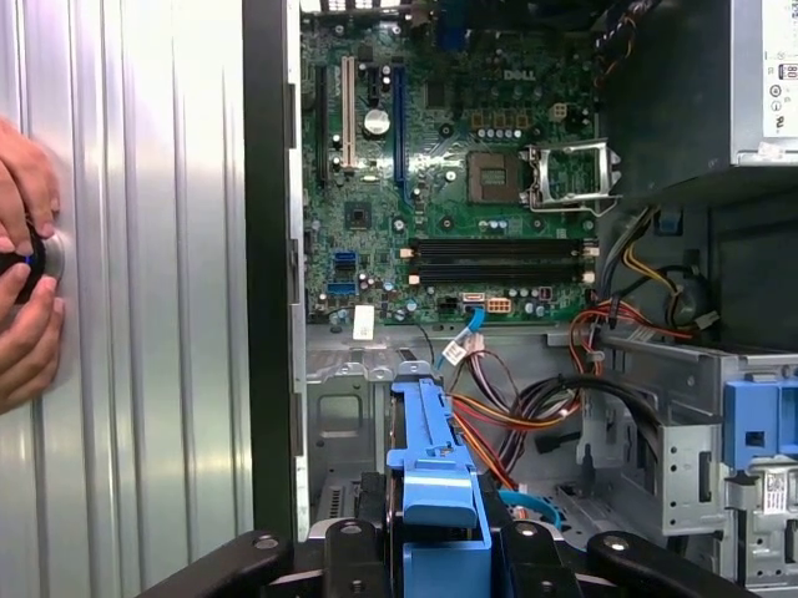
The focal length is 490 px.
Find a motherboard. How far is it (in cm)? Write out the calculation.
Location: (419, 121)
Edges: (448, 40), (448, 322)
Apparent size = 322 - 40 = 282 px
Actual size ≈ 22.7 cm
Distance from the camera = focal length · actual size / apparent size = 490 · 22.7 / 282 = 39.4 cm
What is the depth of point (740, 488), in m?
0.27
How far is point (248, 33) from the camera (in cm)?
23.2
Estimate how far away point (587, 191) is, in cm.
40.5
